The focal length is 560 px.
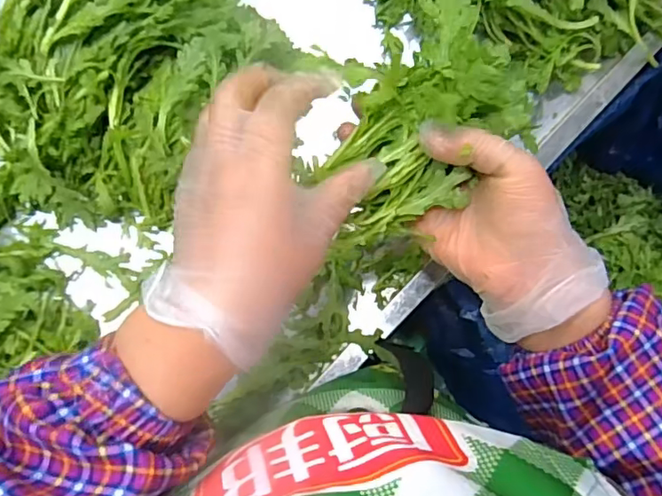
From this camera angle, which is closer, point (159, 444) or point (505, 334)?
point (159, 444)

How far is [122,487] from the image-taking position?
0.239 m

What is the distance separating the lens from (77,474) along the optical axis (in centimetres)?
24.8

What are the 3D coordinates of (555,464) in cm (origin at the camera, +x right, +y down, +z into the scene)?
(10.2, 9.8, 24.6)

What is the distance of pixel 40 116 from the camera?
1.463 ft

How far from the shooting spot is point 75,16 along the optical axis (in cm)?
43.5

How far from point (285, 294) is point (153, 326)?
0.202 feet

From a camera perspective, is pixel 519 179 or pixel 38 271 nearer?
pixel 519 179

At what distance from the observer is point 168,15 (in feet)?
1.439

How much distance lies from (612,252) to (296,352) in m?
0.457

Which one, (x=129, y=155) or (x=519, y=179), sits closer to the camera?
(x=519, y=179)

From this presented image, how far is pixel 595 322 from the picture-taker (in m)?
0.298

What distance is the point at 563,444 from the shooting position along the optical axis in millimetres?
304

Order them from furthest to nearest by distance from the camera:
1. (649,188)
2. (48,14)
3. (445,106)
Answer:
(649,188), (48,14), (445,106)

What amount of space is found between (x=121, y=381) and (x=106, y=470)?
0.120ft

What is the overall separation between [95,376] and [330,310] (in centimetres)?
22.7

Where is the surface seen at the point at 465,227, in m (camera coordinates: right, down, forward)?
(0.080, -0.012, 0.320)

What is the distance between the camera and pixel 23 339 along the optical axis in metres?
0.429

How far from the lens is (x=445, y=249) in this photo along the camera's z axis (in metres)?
0.326

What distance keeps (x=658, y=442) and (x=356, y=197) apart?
208mm

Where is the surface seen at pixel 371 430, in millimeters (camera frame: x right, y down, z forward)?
(21, 88, 268)

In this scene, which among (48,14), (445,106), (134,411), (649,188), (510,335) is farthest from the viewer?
(649,188)

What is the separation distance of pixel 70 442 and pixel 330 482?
0.352ft
